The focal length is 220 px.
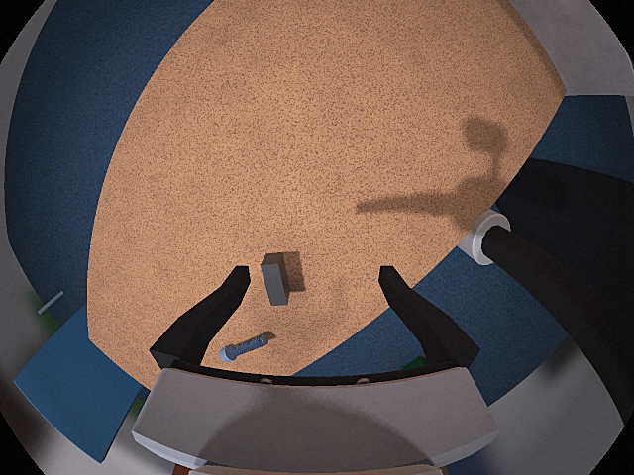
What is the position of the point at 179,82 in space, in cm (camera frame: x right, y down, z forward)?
(-19.4, -21.9, 22.2)

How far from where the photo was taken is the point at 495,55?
189 millimetres

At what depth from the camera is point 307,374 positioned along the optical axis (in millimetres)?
1615

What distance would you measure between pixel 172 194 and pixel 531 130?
599 mm

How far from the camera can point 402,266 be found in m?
0.320

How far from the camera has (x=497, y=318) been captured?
143.0cm

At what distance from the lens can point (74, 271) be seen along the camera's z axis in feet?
4.424

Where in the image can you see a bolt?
(245, 347)

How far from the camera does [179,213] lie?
293 mm

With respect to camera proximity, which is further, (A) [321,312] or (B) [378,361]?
(B) [378,361]

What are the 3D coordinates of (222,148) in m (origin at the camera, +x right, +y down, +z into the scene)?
(-0.124, -0.116, 0.261)

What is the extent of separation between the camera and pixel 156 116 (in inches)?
9.37

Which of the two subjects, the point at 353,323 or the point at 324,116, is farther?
the point at 353,323

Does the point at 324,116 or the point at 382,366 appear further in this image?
the point at 382,366

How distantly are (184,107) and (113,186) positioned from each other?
0.661 feet

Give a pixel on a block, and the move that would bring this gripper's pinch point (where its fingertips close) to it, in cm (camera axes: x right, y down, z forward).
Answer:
[275, 278], offset (-5.2, 2.7, 13.3)

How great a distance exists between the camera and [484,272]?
4.124 feet

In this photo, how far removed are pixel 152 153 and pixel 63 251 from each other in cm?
263.8

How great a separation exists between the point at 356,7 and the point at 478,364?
2.786 m
